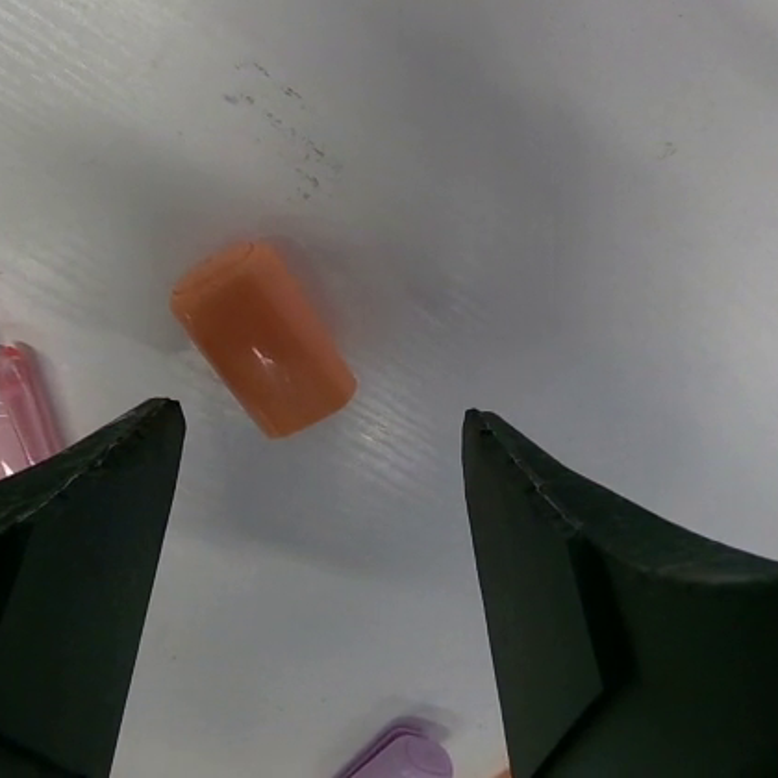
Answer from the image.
In the real world, the longest dimension of the orange marker @ (241, 306) is about 4 cm.
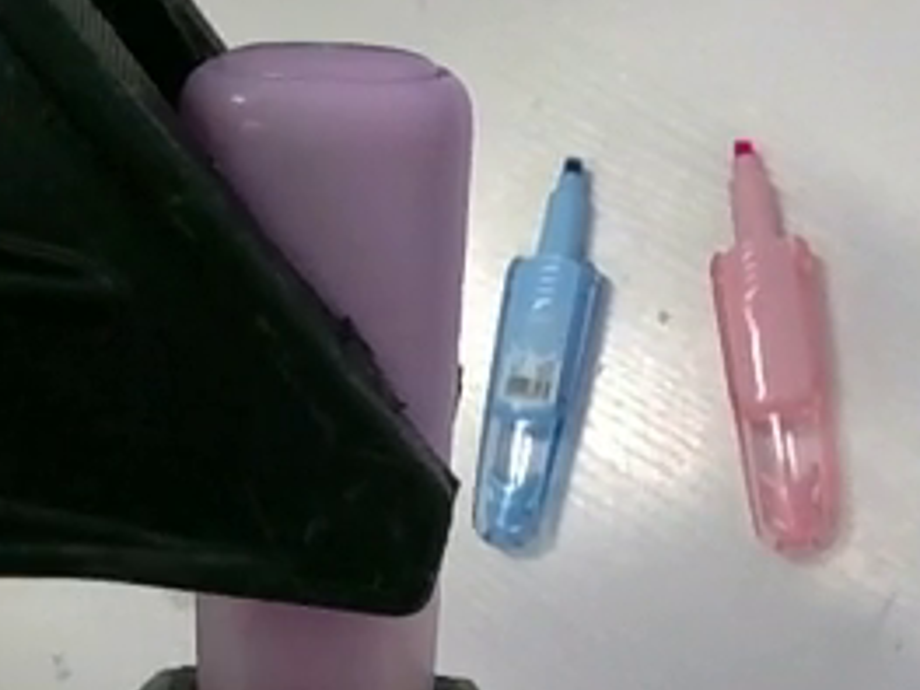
In the real world, the longest dimension of the pink marker @ (767, 281) is about 12 cm.
